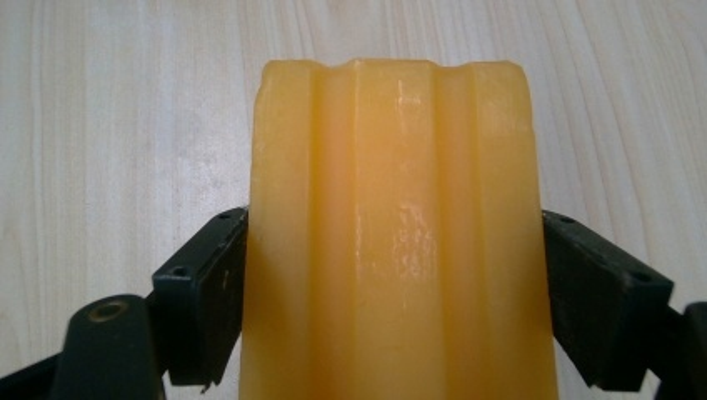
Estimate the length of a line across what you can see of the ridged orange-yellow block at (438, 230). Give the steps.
Physical size: about 6.4 cm
Endpoints: (249, 230), (541, 230)
Size in the image = 541 - 249 = 292 px
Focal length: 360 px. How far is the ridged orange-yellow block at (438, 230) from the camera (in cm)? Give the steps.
Depth = focal length * physical size / size in the image = 360 * 6.4 / 292 = 7.9 cm
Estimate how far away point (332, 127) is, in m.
0.080
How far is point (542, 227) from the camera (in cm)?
8.3
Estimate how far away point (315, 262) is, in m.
0.078
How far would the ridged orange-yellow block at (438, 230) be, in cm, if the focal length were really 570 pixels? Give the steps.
Depth = focal length * physical size / size in the image = 570 * 6.4 / 292 = 12.5 cm
